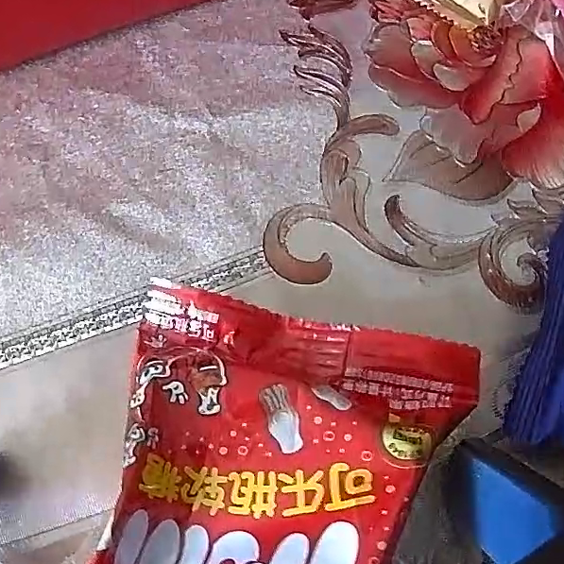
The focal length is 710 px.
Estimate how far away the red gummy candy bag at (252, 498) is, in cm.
13.3
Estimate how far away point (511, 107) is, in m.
0.196
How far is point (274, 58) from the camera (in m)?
0.204
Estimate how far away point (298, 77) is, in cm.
20.0
